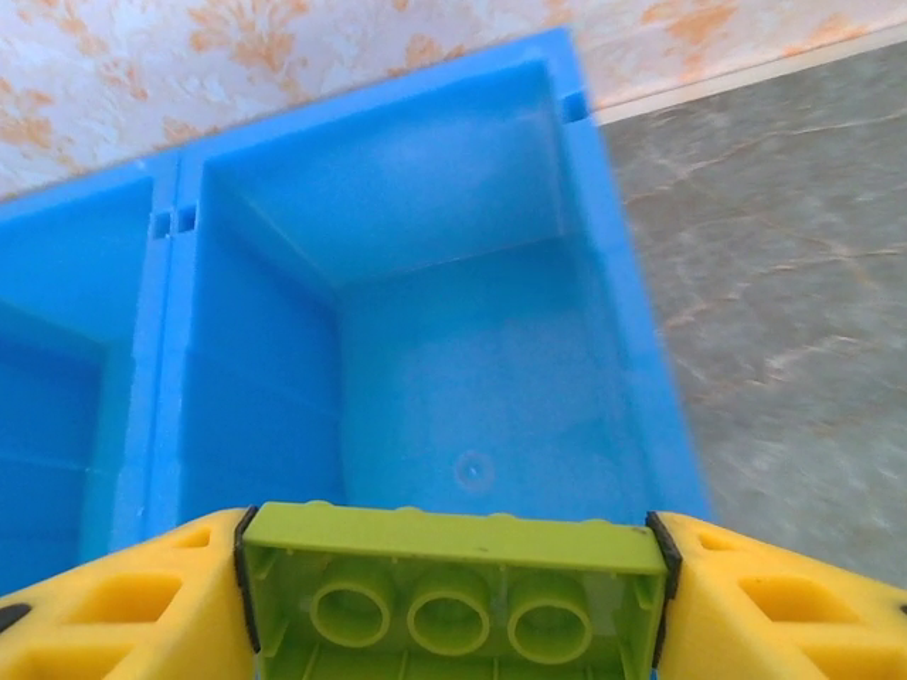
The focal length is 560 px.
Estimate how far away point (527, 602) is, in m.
0.076
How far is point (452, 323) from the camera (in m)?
0.281
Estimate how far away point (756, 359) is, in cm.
24.1
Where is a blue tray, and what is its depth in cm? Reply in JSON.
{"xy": [366, 296], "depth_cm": 29.8}
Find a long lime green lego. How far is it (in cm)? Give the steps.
Position in the image: (407, 594)
Edges: (250, 590), (663, 590)
Apparent span = 663 - 250 = 413 px
Actual span ≈ 5.8 cm
Depth = focal length × actual span / apparent span = 560 × 5.8 / 413 = 7.9 cm
